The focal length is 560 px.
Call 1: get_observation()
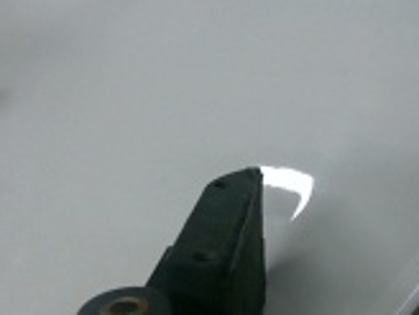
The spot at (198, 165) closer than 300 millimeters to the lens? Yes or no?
yes

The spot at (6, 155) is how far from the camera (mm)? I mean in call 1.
about 184 millimeters

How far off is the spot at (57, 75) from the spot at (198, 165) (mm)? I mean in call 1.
about 75 millimeters

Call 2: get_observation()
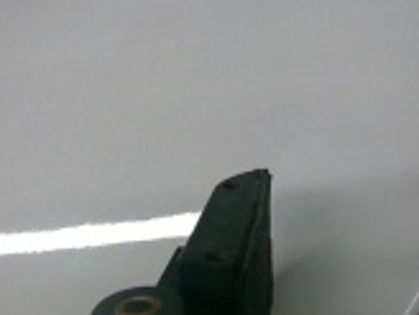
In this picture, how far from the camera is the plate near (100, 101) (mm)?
about 152 millimeters

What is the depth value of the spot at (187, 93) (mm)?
about 145 millimeters

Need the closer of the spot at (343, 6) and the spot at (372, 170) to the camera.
the spot at (372, 170)

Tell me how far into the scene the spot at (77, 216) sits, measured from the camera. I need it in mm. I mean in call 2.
about 128 millimeters

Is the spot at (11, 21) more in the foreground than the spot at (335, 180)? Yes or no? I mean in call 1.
no

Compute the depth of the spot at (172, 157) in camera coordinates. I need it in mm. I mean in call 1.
about 147 millimeters

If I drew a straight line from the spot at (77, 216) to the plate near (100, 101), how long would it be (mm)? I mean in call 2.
about 37 millimeters

